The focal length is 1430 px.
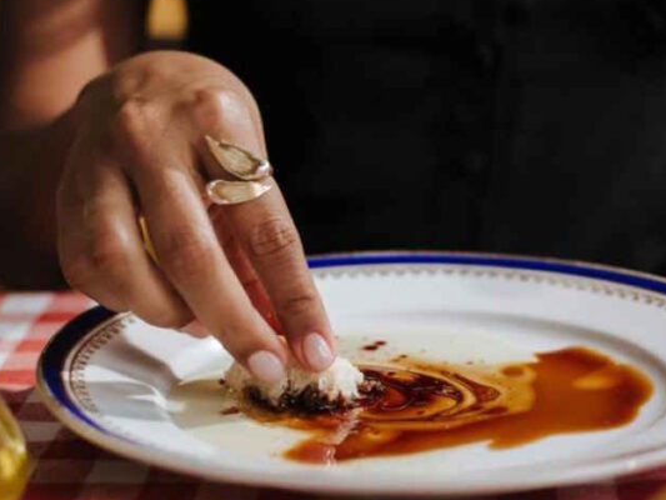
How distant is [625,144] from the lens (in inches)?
61.2

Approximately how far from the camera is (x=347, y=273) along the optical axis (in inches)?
41.3

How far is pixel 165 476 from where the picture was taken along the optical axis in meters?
0.76

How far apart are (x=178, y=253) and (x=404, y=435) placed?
0.18 meters

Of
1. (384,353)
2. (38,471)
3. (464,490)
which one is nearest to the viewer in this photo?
(464,490)

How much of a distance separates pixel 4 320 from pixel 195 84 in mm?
251

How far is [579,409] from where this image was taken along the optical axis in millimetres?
817

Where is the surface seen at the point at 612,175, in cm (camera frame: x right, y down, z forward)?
(31, -8, 157)

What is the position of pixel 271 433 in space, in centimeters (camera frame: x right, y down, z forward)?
(-3, 10, 78)

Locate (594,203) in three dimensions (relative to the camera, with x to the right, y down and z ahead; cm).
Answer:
(29, -5, 157)

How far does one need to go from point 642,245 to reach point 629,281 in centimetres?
62

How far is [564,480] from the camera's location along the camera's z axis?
0.65 meters

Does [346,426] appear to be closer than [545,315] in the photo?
Yes

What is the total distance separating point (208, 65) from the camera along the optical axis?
995mm

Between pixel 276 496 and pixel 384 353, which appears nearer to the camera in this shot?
pixel 276 496

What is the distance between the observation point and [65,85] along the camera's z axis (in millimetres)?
1531

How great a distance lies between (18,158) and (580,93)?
592 mm

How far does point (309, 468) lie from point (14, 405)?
28 centimetres

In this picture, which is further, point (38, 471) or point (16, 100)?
point (16, 100)

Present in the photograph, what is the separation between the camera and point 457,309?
100 centimetres

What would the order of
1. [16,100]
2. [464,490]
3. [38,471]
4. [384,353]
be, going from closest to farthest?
[464,490]
[38,471]
[384,353]
[16,100]

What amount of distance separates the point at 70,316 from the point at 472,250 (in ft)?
1.99

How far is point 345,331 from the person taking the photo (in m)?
0.97
